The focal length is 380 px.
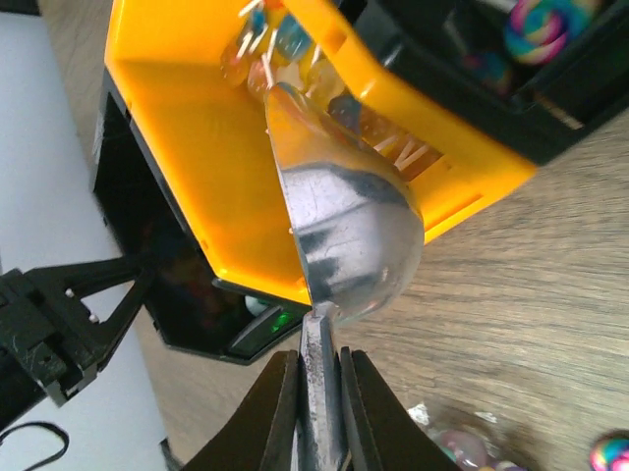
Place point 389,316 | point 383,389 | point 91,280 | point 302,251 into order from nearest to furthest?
point 383,389 → point 302,251 → point 389,316 → point 91,280

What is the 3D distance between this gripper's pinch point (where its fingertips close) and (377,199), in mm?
47

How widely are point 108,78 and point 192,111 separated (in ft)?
0.165

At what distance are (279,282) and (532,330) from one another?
114 millimetres

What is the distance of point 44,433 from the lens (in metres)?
0.550

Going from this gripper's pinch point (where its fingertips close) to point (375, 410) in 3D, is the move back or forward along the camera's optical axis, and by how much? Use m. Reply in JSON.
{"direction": "back", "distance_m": 0.033}

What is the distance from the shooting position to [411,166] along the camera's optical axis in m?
0.166

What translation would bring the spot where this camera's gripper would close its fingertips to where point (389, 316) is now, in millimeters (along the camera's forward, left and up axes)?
(124, -43, -12)

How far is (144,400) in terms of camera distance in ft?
2.126

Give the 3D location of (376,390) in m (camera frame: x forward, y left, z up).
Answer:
(0.069, -0.012, -0.028)

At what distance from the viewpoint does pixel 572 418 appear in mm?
161

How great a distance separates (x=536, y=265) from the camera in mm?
156

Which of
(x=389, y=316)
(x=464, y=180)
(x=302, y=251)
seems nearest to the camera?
(x=302, y=251)

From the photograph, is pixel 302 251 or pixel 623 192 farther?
pixel 623 192

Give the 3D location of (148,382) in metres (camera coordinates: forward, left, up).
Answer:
(0.654, 0.281, -0.253)

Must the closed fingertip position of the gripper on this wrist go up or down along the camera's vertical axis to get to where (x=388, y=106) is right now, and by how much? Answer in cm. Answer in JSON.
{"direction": "up", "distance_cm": 6.9}

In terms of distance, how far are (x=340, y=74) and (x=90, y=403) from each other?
2.215 feet

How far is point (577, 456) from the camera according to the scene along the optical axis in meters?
0.164

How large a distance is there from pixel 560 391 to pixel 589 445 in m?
0.025

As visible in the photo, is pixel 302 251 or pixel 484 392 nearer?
pixel 302 251

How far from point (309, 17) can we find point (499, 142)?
0.065m

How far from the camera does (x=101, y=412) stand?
602mm

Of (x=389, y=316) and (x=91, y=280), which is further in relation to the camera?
(x=91, y=280)

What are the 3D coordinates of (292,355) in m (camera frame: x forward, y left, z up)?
(0.085, 0.004, -0.027)

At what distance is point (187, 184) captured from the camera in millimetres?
186

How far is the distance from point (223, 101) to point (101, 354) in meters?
0.165

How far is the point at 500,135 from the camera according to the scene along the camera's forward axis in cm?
10.8
